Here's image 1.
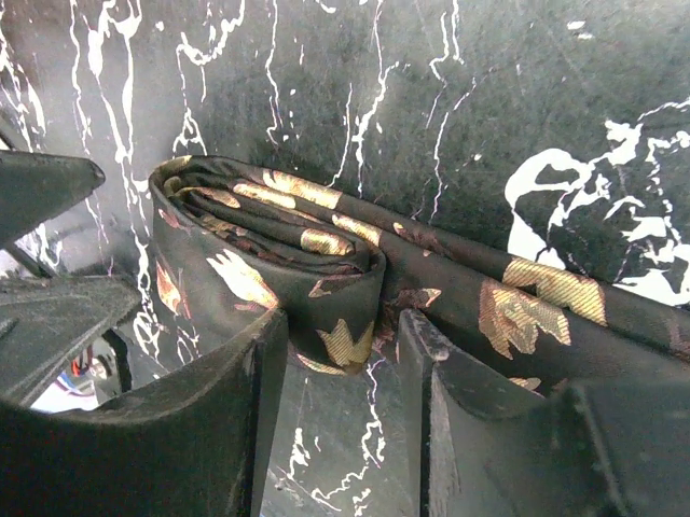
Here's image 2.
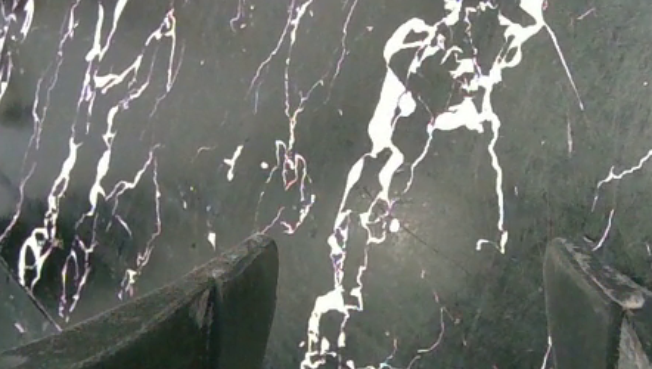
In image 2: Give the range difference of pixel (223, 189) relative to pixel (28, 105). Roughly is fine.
Around -13 centimeters
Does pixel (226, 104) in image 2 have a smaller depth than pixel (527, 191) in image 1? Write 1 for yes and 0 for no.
0
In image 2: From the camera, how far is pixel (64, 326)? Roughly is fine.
Around 37 centimeters
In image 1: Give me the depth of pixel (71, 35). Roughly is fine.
Around 23 centimeters
